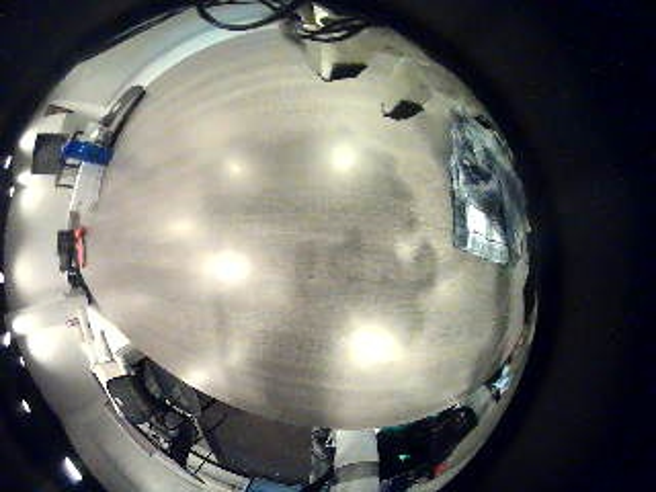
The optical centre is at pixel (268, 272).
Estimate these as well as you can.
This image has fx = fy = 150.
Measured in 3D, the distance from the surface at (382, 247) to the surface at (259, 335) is 0.168 m.
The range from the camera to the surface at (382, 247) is 0.129 m.
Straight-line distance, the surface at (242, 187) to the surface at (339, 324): 0.190 m.
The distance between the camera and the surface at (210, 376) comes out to 0.215 m.
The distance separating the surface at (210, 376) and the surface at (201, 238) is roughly 0.218 m.
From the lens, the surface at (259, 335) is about 0.179 m away.
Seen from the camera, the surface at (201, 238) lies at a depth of 0.190 m.
